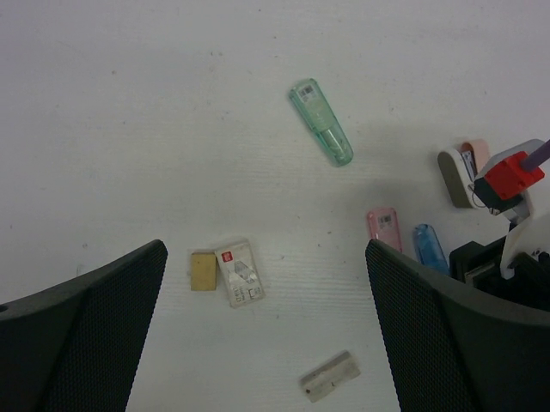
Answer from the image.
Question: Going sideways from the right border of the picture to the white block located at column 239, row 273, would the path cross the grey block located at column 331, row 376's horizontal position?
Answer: yes

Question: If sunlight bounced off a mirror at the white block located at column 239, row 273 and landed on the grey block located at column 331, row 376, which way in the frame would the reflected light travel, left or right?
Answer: right

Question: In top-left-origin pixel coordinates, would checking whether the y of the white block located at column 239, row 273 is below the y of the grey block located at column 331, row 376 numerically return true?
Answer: yes

